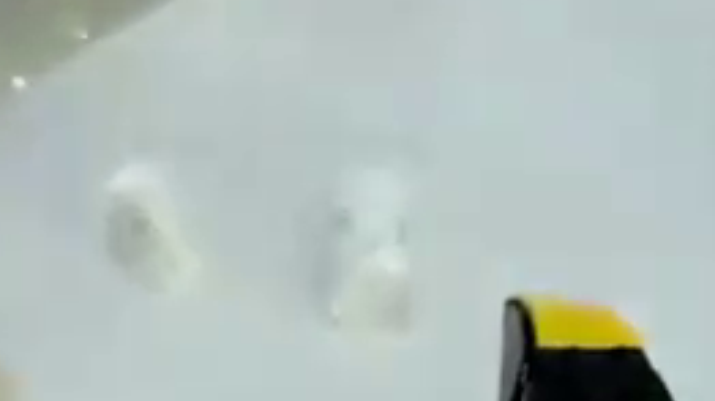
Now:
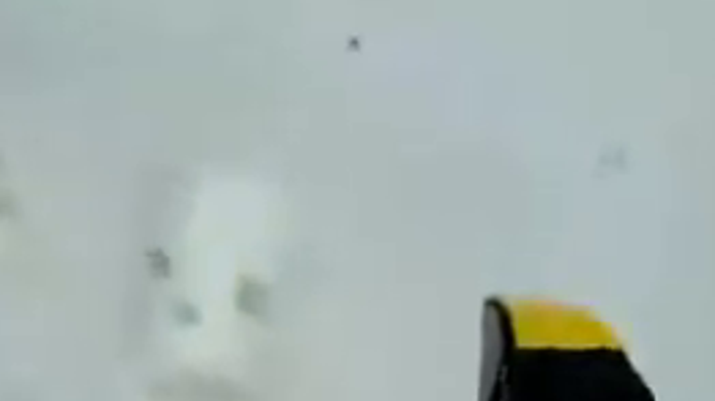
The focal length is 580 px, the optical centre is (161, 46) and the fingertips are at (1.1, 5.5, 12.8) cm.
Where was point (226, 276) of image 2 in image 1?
[387, 220]
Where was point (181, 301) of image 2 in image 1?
[362, 240]
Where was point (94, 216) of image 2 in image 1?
[267, 234]
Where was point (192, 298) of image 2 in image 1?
[370, 235]
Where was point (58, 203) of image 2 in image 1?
[238, 231]
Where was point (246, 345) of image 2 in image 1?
[408, 262]
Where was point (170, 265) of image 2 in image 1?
[348, 222]
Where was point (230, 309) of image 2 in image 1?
[395, 241]
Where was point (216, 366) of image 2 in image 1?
[393, 279]
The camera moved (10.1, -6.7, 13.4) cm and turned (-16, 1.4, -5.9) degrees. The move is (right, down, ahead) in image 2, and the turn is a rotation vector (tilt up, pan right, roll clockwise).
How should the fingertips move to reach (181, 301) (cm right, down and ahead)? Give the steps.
Match in image 1: (362, 240)
Lens distortion: large, but it mostly cancels out here
Corrected for the turn = (362, 240) rotated by (16, -1.4, 5.9) degrees = (324, 88)
Disparity in y = 88 - 301 = -213 px
Pixels from centre = 88 - 46 = 42 px
Depth = (focal length * move down - pixels from centre * move ahead) / disparity = (580 * (-6.7) - 42 * 13.4) / (-213) = (-3886 - 562.8) / (-213) = -4448.8 / (-213) = 20.9 cm
Right of the camera: about 0.8 cm
Down from the camera: about 9.9 cm
From the fingertips = (right, down, depth) - fingertips = (0.8, 9.9, 20.9) - (1.1, 5.5, 12.8) = (-0.3, 4.4, 8.1) cm
Between the fingers? no
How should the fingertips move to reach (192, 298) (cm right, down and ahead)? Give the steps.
Match in image 1: (370, 235)
Lens distortion: large, but it mostly cancels out here
Corrected for the turn = (370, 235) rotated by (16, -1.4, 5.9) degrees = (332, 84)
Disparity in y = 84 - 298 = -214 px
Pixels from centre = 84 - 46 = 38 px
Depth = (focal length * move down - pixels from centre * move ahead) / disparity = (580 * (-6.7) - 38 * 13.4) / (-214) = (-3886 - 509.2) / (-214) = -4395.2 / (-214) = 20.5 cm
Right of the camera: about 1.2 cm
Down from the camera: about 9.6 cm
From the fingertips = (right, down, depth) - fingertips = (1.2, 9.6, 20.5) - (1.1, 5.5, 12.8) = (0.1, 4.1, 7.7) cm
Between the fingers? no
